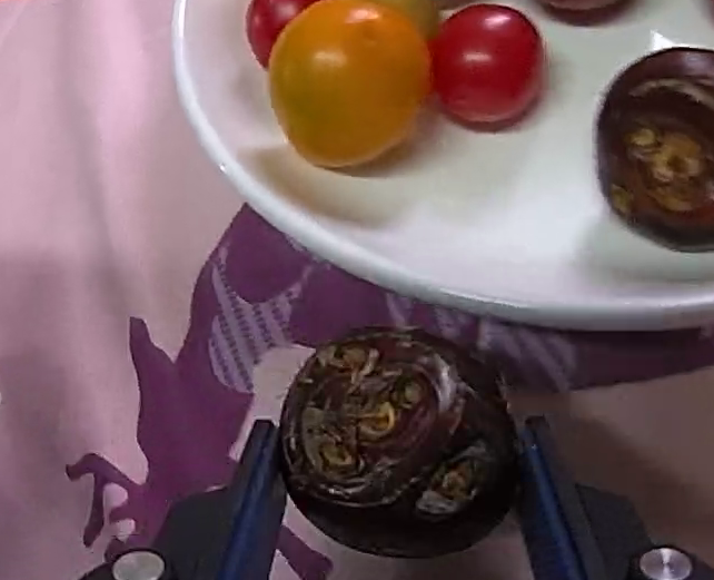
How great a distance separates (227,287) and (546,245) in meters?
0.087

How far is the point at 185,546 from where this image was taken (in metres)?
0.088

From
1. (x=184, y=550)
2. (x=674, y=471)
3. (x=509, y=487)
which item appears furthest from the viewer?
(x=674, y=471)

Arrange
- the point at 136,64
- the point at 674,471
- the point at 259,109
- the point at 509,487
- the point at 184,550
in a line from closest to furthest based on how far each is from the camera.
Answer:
the point at 184,550 → the point at 509,487 → the point at 674,471 → the point at 259,109 → the point at 136,64

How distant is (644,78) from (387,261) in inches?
2.49

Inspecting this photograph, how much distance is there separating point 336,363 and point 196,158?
11.6cm

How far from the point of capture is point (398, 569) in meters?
0.144

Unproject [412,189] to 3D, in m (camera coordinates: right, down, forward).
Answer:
(0.014, -0.025, 0.171)

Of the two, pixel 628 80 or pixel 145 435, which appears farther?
pixel 145 435

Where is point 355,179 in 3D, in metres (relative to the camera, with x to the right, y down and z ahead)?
(-0.001, -0.028, 0.174)

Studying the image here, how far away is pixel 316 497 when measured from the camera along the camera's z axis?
0.353 ft

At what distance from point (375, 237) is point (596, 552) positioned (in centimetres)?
8.6

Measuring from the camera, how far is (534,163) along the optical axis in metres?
0.164

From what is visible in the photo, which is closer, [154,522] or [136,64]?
[154,522]

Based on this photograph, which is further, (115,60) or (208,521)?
(115,60)

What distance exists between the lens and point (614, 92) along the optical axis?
0.424 feet

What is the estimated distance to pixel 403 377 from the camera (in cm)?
11.1

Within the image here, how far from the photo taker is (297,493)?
0.364 feet

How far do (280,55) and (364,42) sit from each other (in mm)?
21

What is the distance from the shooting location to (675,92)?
0.382 feet

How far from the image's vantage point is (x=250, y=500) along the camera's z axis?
0.099 m

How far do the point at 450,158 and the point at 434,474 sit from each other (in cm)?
9.4

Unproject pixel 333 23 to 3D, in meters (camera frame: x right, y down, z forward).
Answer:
(-0.006, -0.061, 0.148)
